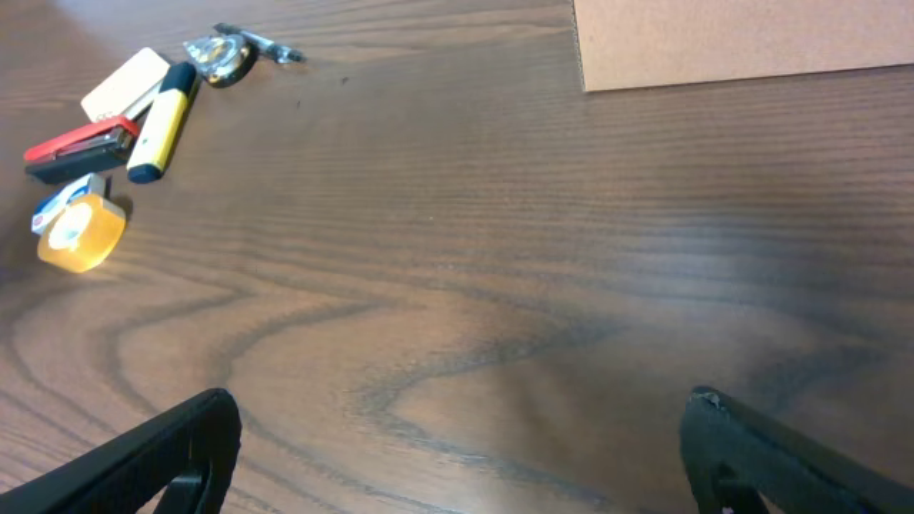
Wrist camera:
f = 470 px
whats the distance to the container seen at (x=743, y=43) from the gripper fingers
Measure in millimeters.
about 211mm
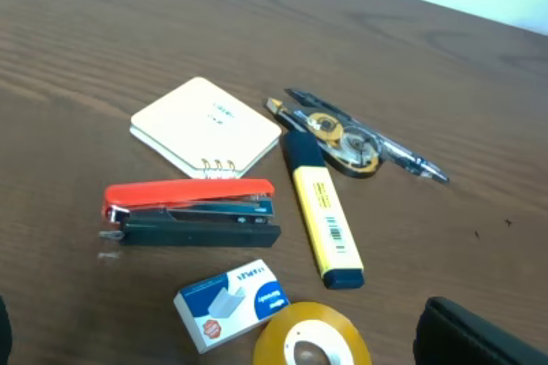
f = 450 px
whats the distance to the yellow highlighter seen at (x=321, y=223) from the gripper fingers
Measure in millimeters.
about 187mm
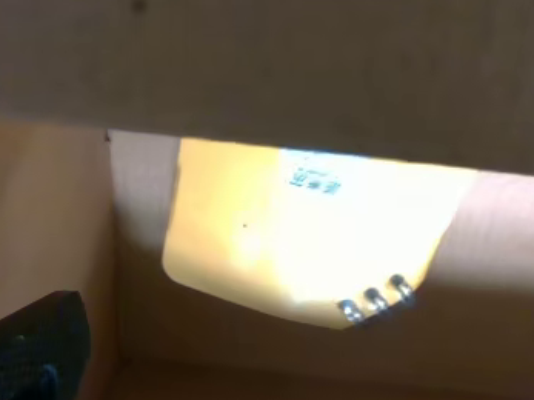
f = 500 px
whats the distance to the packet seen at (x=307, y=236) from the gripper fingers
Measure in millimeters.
about 48mm
